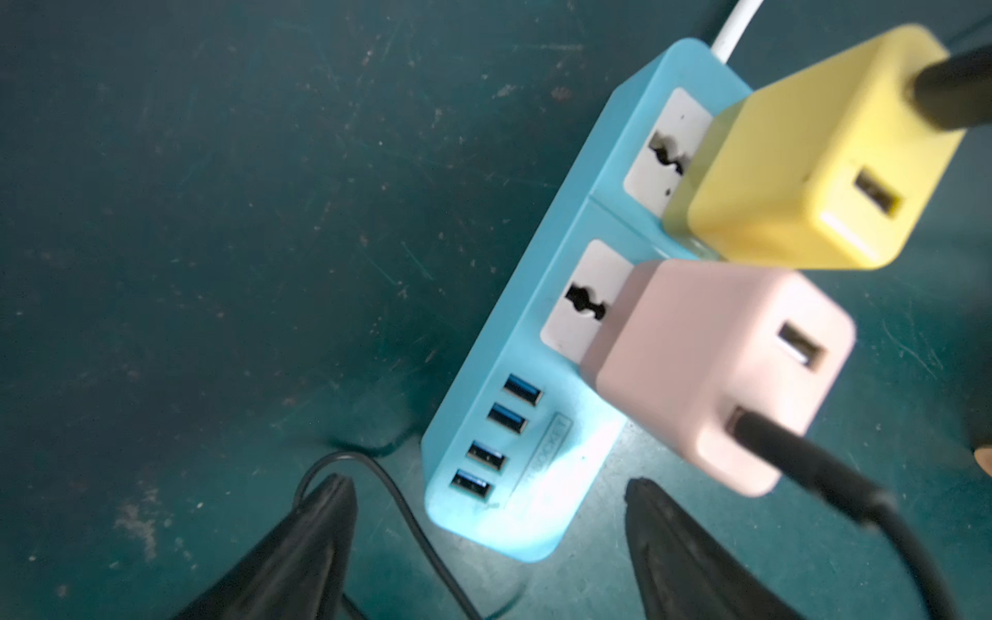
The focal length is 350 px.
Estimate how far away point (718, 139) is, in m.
0.10
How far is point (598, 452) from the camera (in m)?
0.11
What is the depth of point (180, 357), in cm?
11.3
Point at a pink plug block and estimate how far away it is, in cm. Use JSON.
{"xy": [714, 339], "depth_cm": 6.9}
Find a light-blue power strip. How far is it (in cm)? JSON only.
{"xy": [514, 453], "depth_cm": 10.4}
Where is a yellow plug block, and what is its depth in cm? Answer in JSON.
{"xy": [814, 173], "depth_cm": 6.6}
